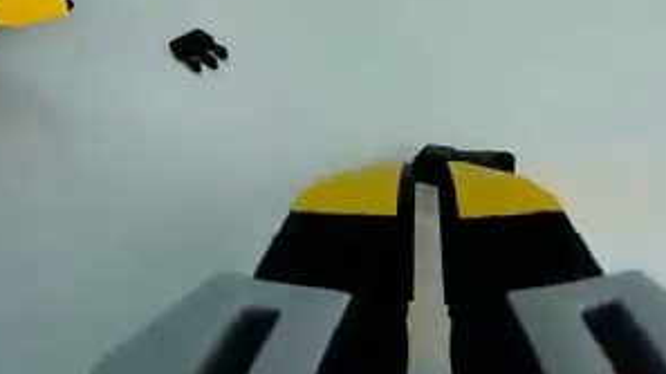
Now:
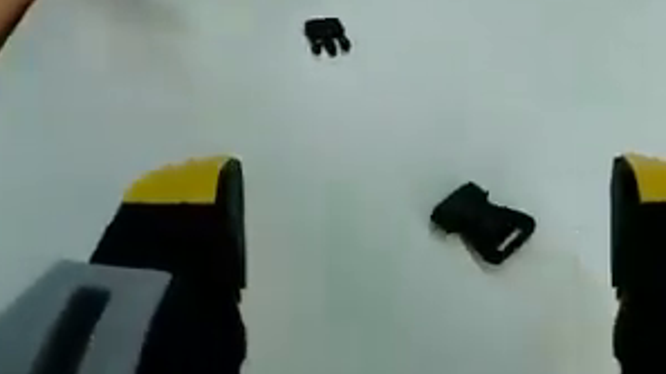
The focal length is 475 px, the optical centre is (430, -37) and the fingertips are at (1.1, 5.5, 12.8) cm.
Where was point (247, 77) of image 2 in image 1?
[143, 118]
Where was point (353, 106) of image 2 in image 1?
[253, 113]
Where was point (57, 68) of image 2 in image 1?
out of view
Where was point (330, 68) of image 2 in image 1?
[215, 81]
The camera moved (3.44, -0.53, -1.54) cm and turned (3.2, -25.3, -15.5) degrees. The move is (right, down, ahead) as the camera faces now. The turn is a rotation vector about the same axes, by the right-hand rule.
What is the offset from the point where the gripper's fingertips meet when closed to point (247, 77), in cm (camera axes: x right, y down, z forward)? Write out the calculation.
Match in image 1: (143, 118)
Lens distortion: too large to triangulate
Estimated depth ≈ 20.9 cm
Right of the camera ≈ -8.7 cm
Down from the camera ≈ 5.4 cm
Offset = (right, down, depth) - fingertips = (-8.7, 5.4, 20.9) - (1.1, 5.5, 12.8) = (-9.8, -0.1, 8.1) cm
Would the fingertips close on that exact spot? no
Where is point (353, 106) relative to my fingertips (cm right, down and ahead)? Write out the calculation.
Match in image 1: (253, 113)
Lens distortion: too large to triangulate
Estimated depth ≈ 20.0 cm
Right of the camera ≈ -3.4 cm
Down from the camera ≈ 6.3 cm
Offset = (right, down, depth) - fingertips = (-3.4, 6.3, 20.0) - (1.1, 5.5, 12.8) = (-4.5, 0.8, 7.2) cm
Would the fingertips close on that exact spot? no
